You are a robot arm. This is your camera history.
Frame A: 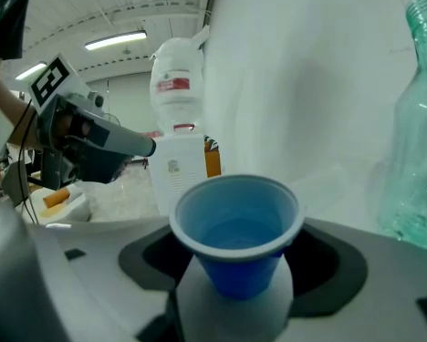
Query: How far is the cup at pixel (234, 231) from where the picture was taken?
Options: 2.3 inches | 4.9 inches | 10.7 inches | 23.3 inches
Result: 4.9 inches
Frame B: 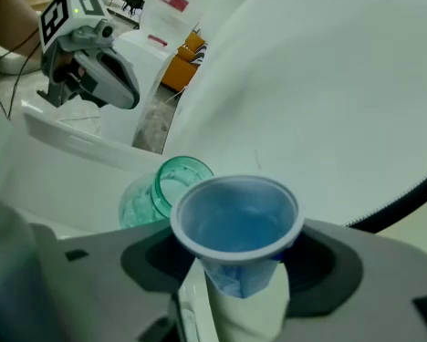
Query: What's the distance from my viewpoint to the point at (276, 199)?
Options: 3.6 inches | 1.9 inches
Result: 3.6 inches
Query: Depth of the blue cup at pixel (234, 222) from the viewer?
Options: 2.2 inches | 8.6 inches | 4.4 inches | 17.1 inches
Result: 4.4 inches
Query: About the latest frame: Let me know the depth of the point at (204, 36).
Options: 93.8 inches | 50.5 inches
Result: 93.8 inches
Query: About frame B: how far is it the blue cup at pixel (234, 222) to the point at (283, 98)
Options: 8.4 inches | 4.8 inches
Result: 8.4 inches
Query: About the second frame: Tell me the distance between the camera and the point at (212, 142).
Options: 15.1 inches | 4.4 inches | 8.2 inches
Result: 15.1 inches
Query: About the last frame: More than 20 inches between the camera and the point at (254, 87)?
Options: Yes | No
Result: No
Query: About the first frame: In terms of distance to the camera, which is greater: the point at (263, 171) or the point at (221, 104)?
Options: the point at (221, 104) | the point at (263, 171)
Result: the point at (221, 104)
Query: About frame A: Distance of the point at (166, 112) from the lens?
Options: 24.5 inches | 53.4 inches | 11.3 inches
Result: 24.5 inches
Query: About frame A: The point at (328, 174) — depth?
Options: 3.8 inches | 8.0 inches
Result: 8.0 inches
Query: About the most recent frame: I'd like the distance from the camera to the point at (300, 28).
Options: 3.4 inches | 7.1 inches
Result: 7.1 inches
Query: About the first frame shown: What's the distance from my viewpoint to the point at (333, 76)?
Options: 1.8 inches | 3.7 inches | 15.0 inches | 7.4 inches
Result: 7.4 inches
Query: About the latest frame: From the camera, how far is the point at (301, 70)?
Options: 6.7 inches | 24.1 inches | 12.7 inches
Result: 6.7 inches
